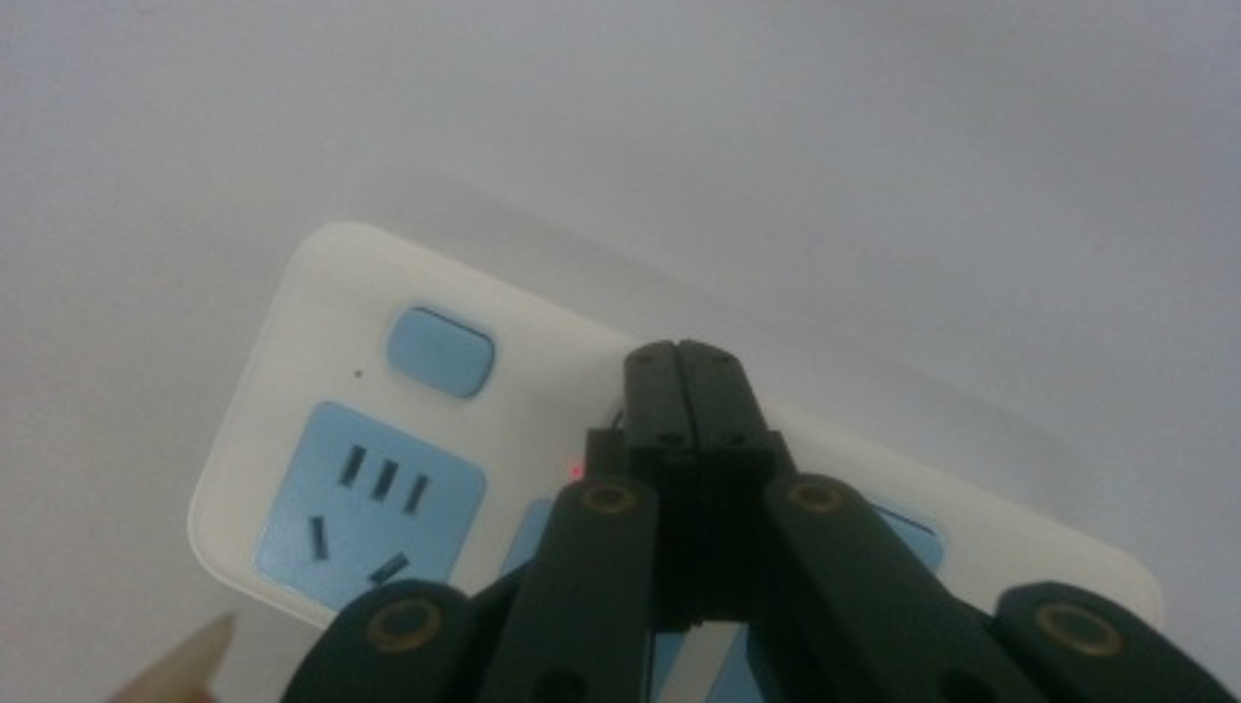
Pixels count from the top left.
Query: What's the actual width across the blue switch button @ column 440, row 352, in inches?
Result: 0.5
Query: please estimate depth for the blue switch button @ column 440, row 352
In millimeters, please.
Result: 111
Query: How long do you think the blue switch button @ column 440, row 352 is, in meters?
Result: 0.019
